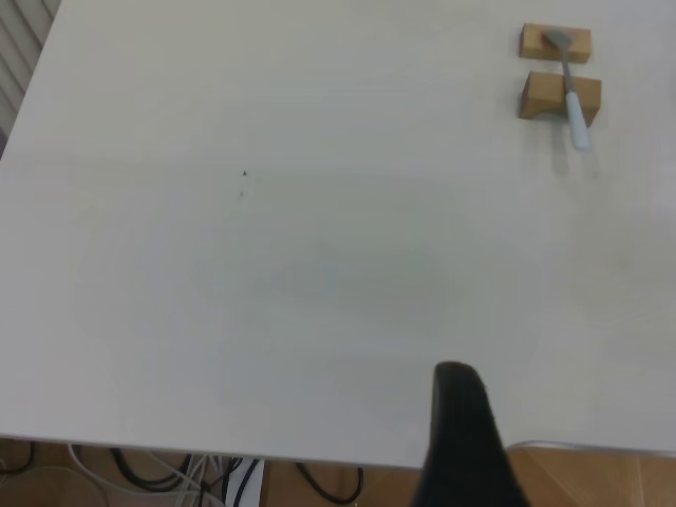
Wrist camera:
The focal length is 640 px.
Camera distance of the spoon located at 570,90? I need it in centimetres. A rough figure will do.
57
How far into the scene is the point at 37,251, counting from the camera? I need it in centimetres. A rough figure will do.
55
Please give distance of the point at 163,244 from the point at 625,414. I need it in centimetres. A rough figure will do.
39
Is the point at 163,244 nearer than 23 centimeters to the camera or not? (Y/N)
N
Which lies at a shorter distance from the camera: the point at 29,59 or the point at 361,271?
point at 361,271
